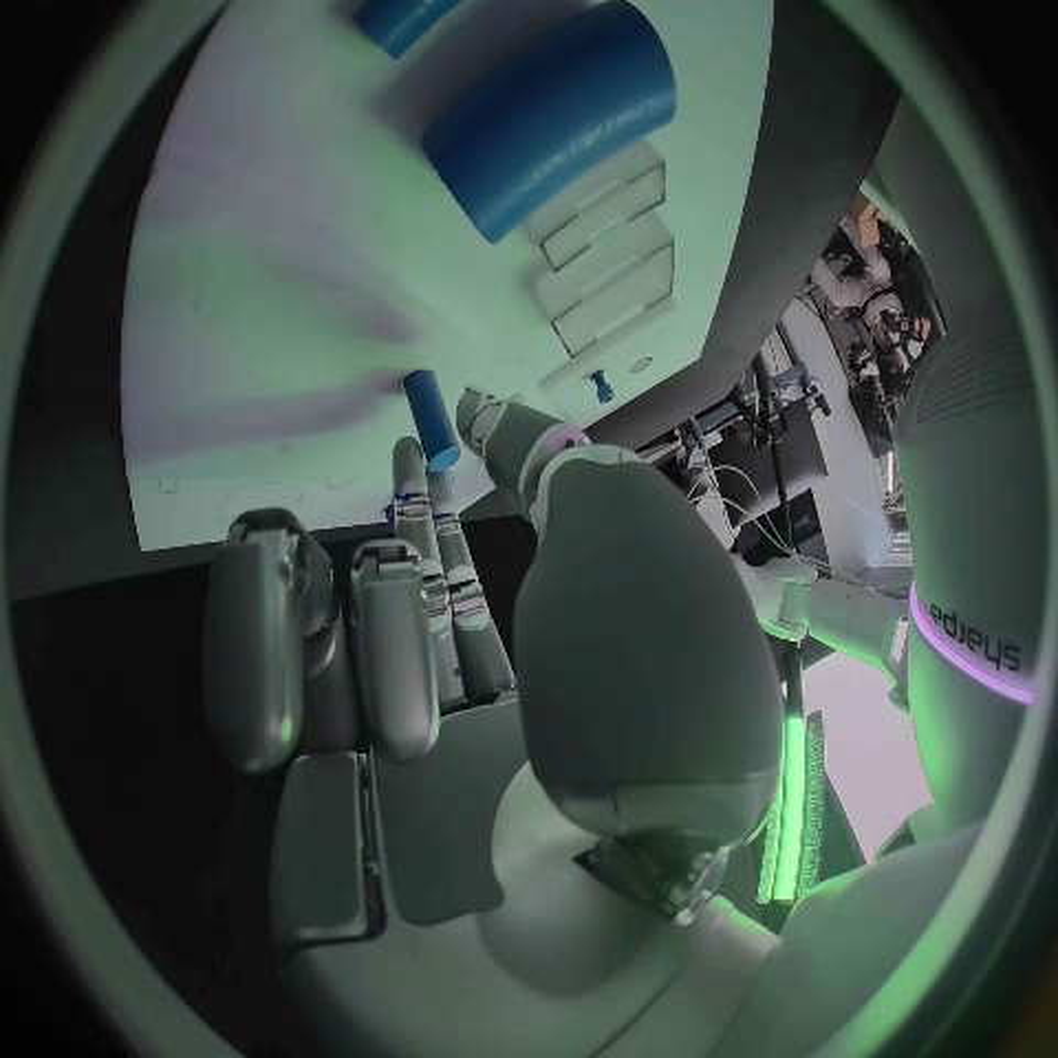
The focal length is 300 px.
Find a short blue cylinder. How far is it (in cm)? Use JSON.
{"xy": [439, 441], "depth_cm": 12.5}
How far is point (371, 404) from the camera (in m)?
0.146
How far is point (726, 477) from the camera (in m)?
1.283
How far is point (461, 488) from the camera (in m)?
0.350
